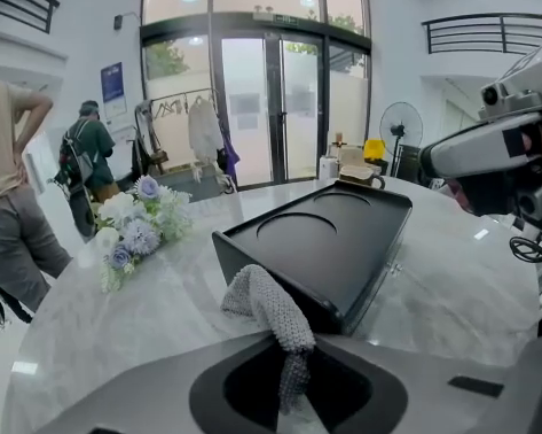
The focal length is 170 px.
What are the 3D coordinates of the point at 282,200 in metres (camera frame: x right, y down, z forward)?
(0.029, -0.044, 0.456)

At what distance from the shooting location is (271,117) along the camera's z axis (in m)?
2.48

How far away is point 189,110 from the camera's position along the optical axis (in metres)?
2.00

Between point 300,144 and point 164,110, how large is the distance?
78.03 inches

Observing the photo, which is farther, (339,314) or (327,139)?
(327,139)

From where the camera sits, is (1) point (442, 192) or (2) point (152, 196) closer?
(2) point (152, 196)

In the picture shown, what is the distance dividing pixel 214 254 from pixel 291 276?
186 millimetres

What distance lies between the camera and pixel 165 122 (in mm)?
2047

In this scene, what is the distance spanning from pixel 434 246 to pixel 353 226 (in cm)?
20.7

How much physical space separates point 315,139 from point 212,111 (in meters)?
1.65

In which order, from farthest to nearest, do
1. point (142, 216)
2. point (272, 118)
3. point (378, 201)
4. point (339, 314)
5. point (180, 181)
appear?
point (272, 118) > point (180, 181) > point (142, 216) > point (378, 201) > point (339, 314)

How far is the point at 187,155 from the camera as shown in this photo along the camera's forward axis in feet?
7.62

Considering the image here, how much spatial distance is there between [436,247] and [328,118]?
301.7 cm

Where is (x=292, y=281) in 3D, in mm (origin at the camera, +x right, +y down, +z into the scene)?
(13, 40, 101)

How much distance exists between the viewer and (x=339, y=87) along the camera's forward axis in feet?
8.22

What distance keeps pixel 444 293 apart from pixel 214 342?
0.903 feet

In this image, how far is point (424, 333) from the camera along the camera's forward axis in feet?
0.35

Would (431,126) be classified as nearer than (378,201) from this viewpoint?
No

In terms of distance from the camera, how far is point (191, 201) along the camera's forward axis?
6.536 feet

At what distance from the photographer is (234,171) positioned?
2460 mm

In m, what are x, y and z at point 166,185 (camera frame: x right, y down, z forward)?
(-1.159, -0.375, 1.837)

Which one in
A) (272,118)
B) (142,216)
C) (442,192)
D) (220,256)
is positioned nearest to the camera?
(220,256)

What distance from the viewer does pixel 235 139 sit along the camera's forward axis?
98.80 inches
